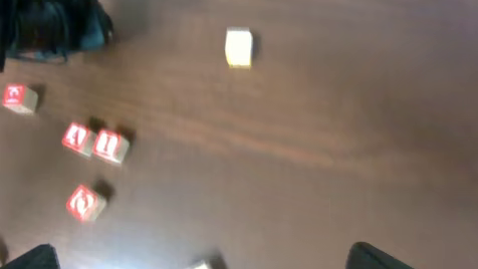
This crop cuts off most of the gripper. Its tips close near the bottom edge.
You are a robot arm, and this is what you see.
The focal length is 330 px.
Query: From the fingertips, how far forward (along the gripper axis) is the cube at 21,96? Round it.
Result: about 36 centimeters
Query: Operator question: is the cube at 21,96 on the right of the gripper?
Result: no
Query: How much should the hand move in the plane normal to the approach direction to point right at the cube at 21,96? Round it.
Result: 24 centimeters to the left, 5 centimeters down
